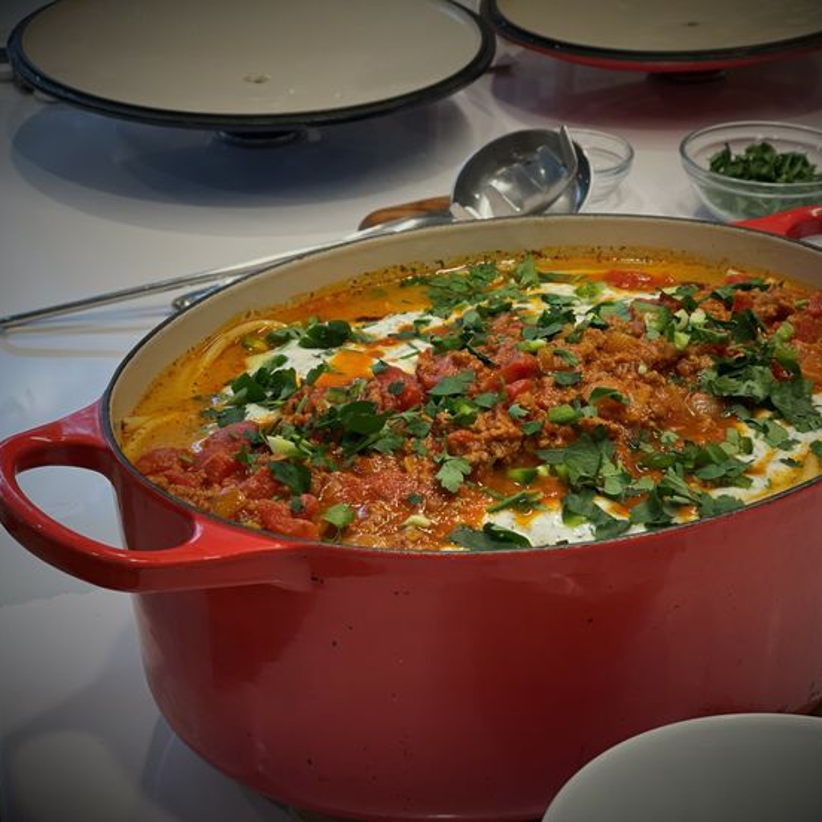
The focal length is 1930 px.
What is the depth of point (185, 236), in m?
1.079
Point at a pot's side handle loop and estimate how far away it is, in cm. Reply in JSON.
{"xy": [107, 560], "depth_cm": 60.3}
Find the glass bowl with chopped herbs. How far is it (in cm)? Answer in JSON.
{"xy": [767, 167], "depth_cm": 106.0}
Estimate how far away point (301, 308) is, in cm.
83.1
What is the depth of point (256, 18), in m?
1.273
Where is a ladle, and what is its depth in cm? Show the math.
Pixel: (474, 194)
Edges: (0, 328), (585, 158)
Span in the image = sqrt((585 - 0)**2 + (328 - 158)**2) = 609 px
True span ~ 32.9 cm
Distance = focal length * true span / span in the image = 1930 * 32.9 / 609 = 104.3 cm
